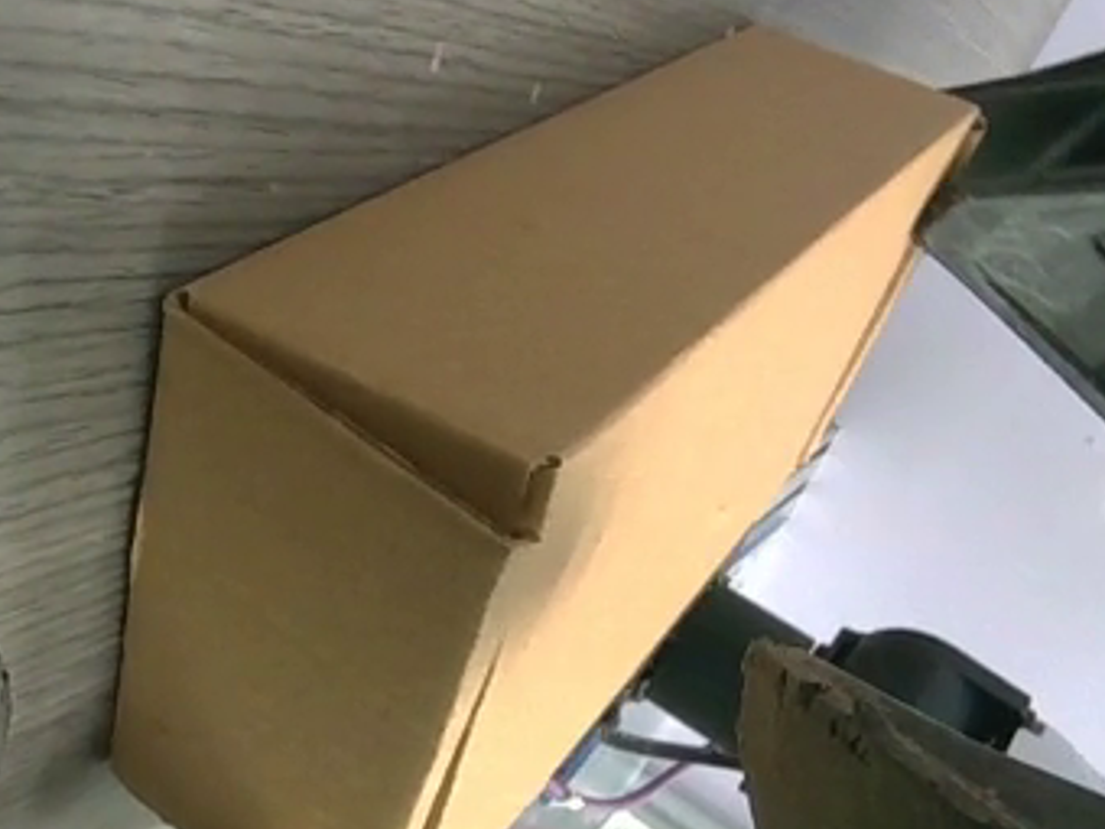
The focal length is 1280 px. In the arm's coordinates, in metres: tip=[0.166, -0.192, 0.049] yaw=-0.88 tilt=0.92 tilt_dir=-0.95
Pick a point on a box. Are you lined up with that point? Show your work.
Box: pixel (476, 421)
Spot straight below the gripper: (367, 657)
Gap right in the picture ≈ 0.016 m
Gap up in the picture ≈ 0.030 m
Picture right, in the arm's axes = (cos(yaw), sin(yaw)) = (cos(-0.88), sin(-0.88)) = (0.637, -0.771)
Picture up, in the arm's axes = (-sin(yaw), cos(yaw)) = (0.771, 0.637)
Move = gap right × picture right + gap up × picture up = 0.016 × (0.637, -0.771) + 0.030 × (0.771, 0.637) = (0.033, 0.007) m
Target = tip + move = (0.166, -0.192) + (0.033, 0.007) = (0.199, -0.185) m
Length of the move = √(0.033² + 0.007²) = 0.034 m
Lined up (within 0.02 m)? 0.034 ≥ 0.02, so no
